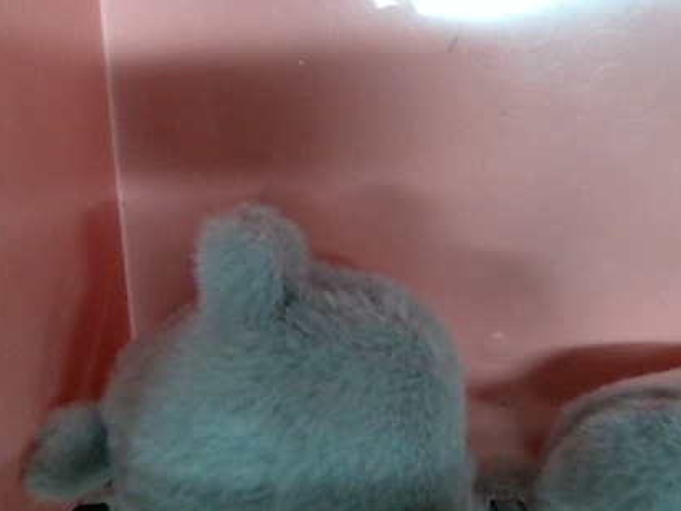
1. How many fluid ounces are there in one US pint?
There are 16 US fluid ounces in one US pint.
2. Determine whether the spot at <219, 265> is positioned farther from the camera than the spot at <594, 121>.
nope
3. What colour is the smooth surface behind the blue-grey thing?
The surface is pink.
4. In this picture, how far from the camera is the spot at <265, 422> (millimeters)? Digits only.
131
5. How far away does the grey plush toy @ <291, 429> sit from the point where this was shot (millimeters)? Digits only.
130
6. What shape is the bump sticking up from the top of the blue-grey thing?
It is a stubby bump with a rounded top.
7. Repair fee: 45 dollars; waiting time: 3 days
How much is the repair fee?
45 dollars
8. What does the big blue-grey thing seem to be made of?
Soft, fuzzy plush fabric
